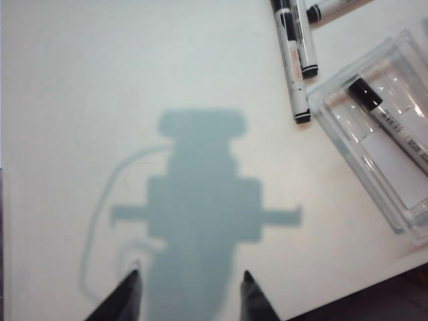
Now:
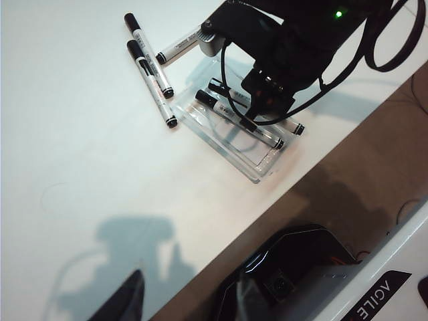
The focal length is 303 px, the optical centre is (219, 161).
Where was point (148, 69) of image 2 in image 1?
[290, 30]
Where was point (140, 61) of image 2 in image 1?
[281, 16]
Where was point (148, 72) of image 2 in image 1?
[288, 35]
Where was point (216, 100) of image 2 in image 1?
[380, 101]
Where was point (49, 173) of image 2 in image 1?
[141, 145]
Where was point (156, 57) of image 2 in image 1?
[308, 11]
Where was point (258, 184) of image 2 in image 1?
[400, 235]
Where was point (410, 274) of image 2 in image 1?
out of view
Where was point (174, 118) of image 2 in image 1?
[308, 113]
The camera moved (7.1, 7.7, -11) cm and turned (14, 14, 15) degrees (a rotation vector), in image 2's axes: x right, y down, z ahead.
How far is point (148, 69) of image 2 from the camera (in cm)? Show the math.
Match in image 1: (290, 30)
Lens distortion: small
With the camera's turn undone = (290, 30) rotated by (-14, -14, -15) degrees = (189, 108)
Shift in x = 189 - 148 = 41 px
Pixels from centre = 189 - 219 = -30 px
Depth = (focal length * move right - pixels from centre * move ahead) / shift = (303 * 7.1 - (-30) * (-11)) / 41 = (2151.3 - 330) / 41 = 1821.3 / 41 = 44.4 cm
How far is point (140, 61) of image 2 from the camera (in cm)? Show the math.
Match in image 1: (281, 16)
Lens distortion: small
With the camera's turn undone = (281, 16) rotated by (-14, -14, -15) degrees = (178, 98)
Shift in x = 178 - 140 = 38 px
Pixels from centre = 178 - 219 = -41 px
Depth = (focal length * move right - pixels from centre * move ahead) / shift = (303 * 7.1 - (-41) * (-11)) / 38 = (2151.3 - 451) / 38 = 1700.3 / 38 = 44.7 cm
